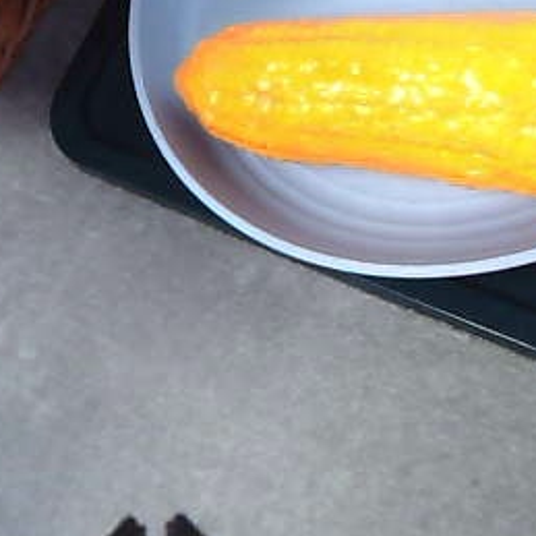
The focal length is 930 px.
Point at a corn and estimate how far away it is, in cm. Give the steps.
Position in the image: (532, 104)
Opposite edges: (412, 173), (434, 16)
Size in the image = √((434 − 412)² + (173 − 16)²) = 159 px
True size ≈ 4.1 cm
Distance from the camera = focal length × true size ÷ size in the image = 930 × 4.1 ÷ 159 = 24.0 cm
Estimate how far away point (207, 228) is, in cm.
30.9
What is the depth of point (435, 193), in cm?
27.3
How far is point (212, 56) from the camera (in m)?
0.28
